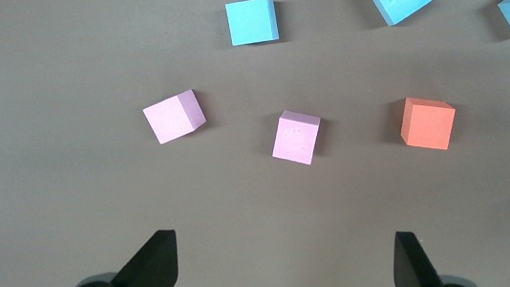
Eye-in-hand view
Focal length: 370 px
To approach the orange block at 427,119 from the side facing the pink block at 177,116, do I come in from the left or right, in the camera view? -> Left.
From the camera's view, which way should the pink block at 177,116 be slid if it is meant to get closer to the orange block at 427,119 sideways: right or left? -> Right.
